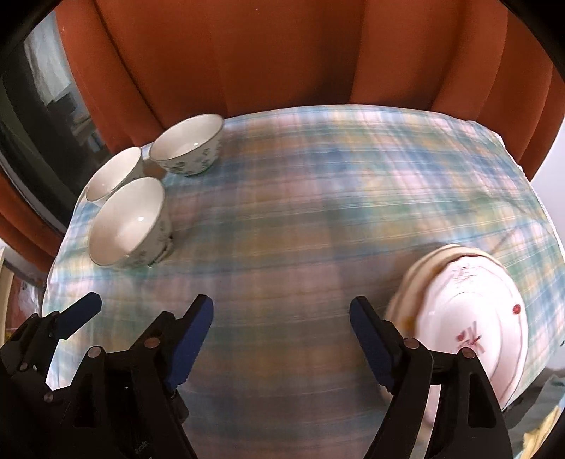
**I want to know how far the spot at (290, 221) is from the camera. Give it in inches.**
Close to 10.1 in.

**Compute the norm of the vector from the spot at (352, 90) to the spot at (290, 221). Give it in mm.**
I get 332 mm.

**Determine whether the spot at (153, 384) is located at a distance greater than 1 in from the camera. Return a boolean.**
true

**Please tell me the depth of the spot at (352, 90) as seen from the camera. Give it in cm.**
That's 35.3 cm.

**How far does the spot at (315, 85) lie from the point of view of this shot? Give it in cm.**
About 35.4 cm.

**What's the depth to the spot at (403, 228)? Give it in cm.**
The camera is 23.6 cm from the spot at (403, 228).

